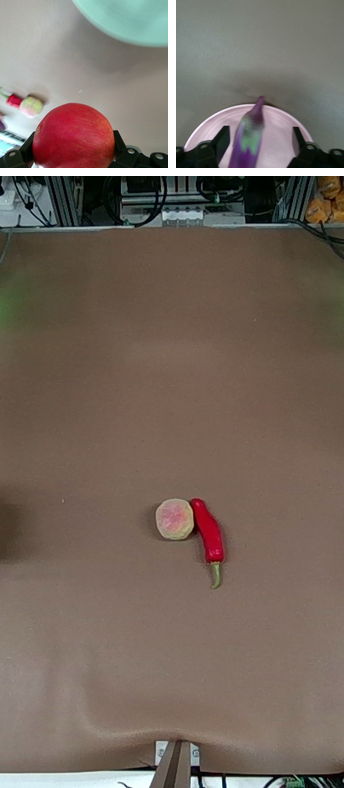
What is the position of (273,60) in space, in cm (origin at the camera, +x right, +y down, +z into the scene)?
(2.1, -3.7, 21.1)

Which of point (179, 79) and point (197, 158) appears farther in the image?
point (179, 79)

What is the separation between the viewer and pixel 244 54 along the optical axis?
20.9 centimetres

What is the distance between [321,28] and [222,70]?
0.554 feet

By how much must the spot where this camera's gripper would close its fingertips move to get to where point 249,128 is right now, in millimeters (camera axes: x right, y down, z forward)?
(-15, -10, 2)

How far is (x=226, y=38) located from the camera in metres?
0.206

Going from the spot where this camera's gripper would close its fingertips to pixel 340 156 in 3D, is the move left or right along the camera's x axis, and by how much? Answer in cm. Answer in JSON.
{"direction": "right", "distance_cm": 5.7}

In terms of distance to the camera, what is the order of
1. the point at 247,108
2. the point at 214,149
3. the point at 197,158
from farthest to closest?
the point at 247,108
the point at 214,149
the point at 197,158

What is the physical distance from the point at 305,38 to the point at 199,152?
0.201m

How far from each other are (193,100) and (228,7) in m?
0.149

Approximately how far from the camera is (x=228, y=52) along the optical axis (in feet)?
0.682

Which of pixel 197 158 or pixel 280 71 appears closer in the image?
pixel 197 158

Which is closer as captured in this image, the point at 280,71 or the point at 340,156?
the point at 340,156

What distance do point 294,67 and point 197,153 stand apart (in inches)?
6.65

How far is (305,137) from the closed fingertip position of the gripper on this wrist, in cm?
7.5

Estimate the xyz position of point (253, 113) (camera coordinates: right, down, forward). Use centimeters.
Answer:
(-0.8, 3.7, 17.3)

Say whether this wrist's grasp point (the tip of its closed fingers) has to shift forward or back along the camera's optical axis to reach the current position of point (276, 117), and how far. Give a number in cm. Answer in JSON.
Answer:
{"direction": "forward", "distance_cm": 3.8}

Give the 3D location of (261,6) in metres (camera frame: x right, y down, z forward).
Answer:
(0.003, -0.116, 0.204)

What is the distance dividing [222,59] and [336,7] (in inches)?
7.78

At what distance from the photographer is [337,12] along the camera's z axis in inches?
8.21

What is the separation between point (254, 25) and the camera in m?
0.206

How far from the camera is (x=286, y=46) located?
21.0 cm

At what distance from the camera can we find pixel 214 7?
0.202 meters

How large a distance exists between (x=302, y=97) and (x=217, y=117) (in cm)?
13.3

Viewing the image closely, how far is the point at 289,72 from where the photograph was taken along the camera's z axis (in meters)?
0.213

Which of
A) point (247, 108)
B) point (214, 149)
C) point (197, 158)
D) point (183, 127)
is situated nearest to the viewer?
point (197, 158)

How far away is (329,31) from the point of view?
0.691 feet
